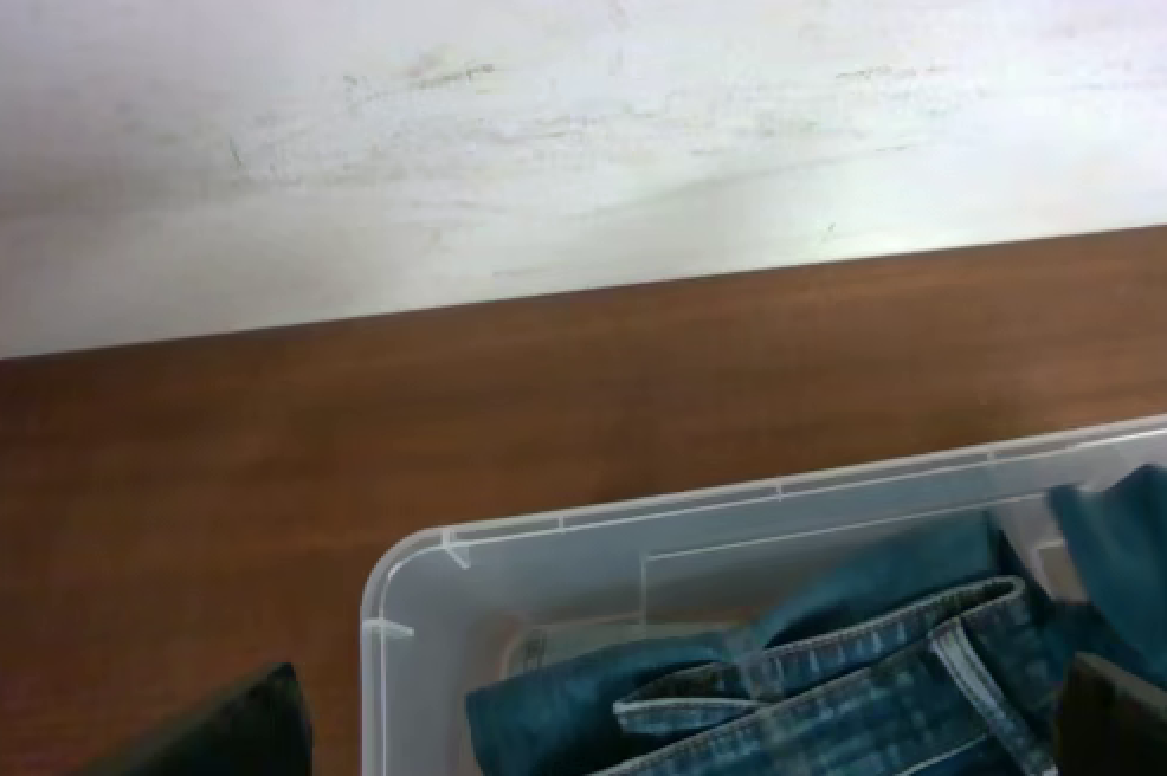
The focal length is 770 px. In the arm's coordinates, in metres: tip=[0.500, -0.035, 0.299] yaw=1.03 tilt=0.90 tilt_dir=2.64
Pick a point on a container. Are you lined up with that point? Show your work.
Container: at (640, 564)
Spot straight below the gripper: (703, 757)
Offset right in the image: about -0.025 m
Offset up in the image: about 0.073 m
Image right, in the arm's axes = (cos(yaw), sin(yaw)) = (cos(1.03), sin(1.03)) = (0.515, 0.857)
Image up, in the arm's axes = (-sin(yaw), cos(yaw)) = (-0.857, 0.515)
Move = offset right * image right + offset up * image up = -0.025 * (0.515, 0.857) + 0.073 * (-0.857, 0.515) = (-0.075, 0.016) m
Target = tip + move = (0.500, -0.035) + (-0.075, 0.016) = (0.425, -0.019) m
Distance to move = sqrt((-0.075)^2 + 0.016^2) = 0.077 m
Lined up (within 0.02 m)? 0.077 >= 0.02, so no
